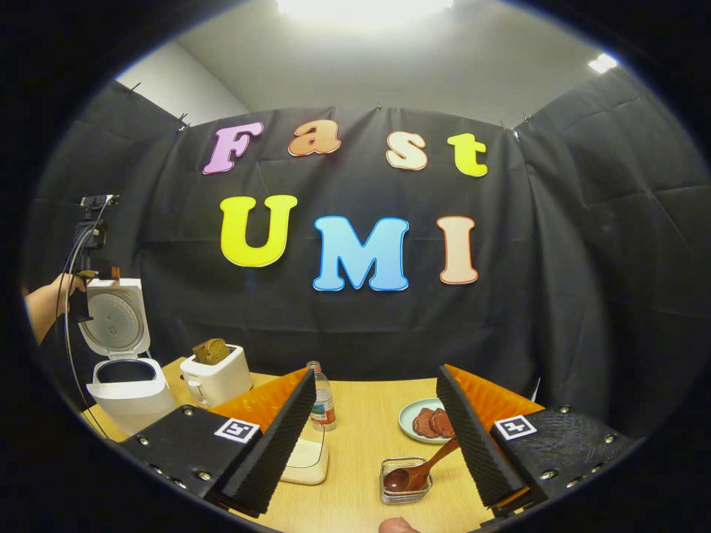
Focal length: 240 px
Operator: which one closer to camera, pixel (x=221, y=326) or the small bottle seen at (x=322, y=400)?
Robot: the small bottle seen at (x=322, y=400)
